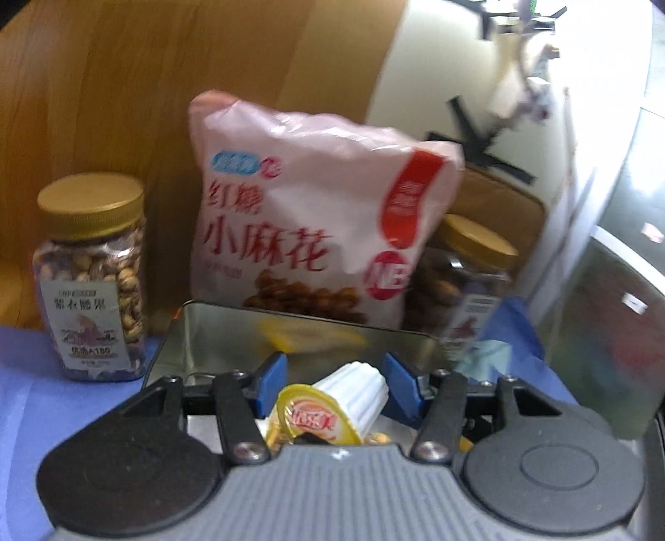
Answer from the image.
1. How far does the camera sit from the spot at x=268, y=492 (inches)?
1.8 inches.
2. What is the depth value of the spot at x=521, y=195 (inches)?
It's roughly 14.6 inches from the lens.
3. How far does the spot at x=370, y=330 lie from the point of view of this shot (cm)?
Looks like 23.9 centimeters.
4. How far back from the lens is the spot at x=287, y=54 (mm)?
About 196 millimeters from the camera.
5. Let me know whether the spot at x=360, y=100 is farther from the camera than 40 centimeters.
no
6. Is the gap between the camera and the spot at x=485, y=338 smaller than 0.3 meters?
no
